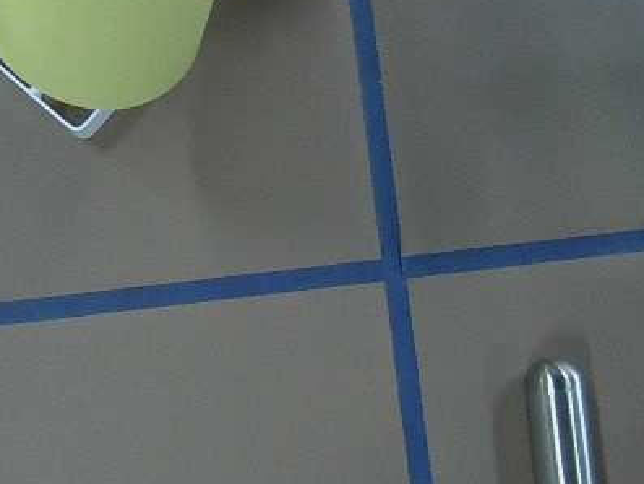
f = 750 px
Q: How far does the camera sit from the spot at column 193, row 367? In inches, please. Digits only.
A: 12.6
Q: From this vantage point, how far off is the spot at column 305, row 195? In inches, please. Digits only.
A: 13.2
Q: How far would I have to move to get from the spot at column 359, row 444 to the spot at column 182, row 301 in a straight line? In inches, please. Digits only.
A: 3.9
Q: How far apart are the spot at column 268, row 276 and the spot at column 193, row 367 in real space, point to point? In inches, please. Digits only.
A: 2.0
Q: Please verify whether the lens is less than 24 inches from the spot at column 268, row 276. Answer yes or no.
A: Yes
Q: What's the distance to the spot at column 359, row 444 from the camera position? In inches, please. Digits only.
A: 12.7
